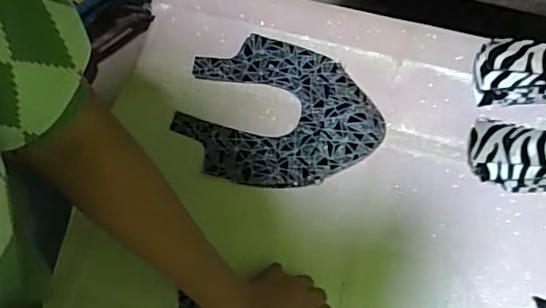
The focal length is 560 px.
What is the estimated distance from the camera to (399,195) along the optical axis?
0.635 meters

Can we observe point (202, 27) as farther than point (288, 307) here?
Yes

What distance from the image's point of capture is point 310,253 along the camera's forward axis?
60.7cm

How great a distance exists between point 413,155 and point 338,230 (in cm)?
12.9

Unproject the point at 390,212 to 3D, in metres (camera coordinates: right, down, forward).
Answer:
(0.131, 0.064, 0.628)

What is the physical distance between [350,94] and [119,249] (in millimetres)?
316

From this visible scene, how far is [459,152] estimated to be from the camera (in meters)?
0.649

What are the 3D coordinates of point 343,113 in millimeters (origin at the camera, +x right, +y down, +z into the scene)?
(84, -48, 657)

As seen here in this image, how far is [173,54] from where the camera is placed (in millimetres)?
703

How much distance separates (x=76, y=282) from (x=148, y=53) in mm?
293

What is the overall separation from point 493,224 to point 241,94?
325 millimetres

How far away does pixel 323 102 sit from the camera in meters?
0.663

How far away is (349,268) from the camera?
60.3 cm

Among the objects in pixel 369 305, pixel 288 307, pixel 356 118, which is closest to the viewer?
pixel 288 307

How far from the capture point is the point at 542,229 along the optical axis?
0.617m

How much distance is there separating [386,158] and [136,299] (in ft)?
1.040

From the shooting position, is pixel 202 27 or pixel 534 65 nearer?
pixel 534 65

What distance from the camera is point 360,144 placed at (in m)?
0.645

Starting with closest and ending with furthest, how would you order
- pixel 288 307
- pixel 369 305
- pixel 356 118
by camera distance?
pixel 288 307 < pixel 369 305 < pixel 356 118

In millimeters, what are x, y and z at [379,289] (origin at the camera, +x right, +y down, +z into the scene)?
(111, 141, 595)

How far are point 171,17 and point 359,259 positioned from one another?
387 millimetres

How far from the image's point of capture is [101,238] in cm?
60.3
